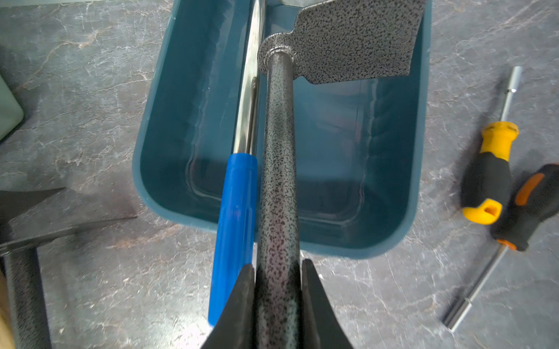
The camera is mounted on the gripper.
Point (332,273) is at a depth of 22.3 centimeters.
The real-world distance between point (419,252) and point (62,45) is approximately 55.6 centimeters.
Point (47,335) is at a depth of 20.5 centimeters.
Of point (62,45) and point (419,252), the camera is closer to point (419,252).
